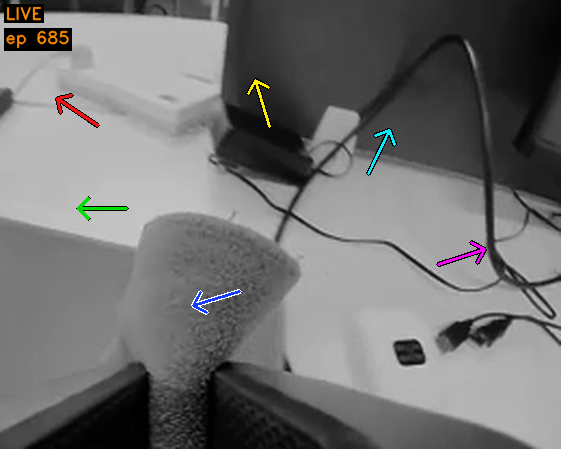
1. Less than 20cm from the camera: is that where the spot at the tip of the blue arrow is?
yes
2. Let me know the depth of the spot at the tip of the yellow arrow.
roughly 29.9cm
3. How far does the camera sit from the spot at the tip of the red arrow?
roughly 33.7cm
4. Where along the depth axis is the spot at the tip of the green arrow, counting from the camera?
roughly 22.3cm
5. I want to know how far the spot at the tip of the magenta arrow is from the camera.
roughly 30.8cm
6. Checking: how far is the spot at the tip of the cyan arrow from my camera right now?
roughly 33.5cm
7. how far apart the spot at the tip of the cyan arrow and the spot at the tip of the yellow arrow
roughly 14.5cm
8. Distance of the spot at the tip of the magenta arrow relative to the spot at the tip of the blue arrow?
roughly 30.7cm
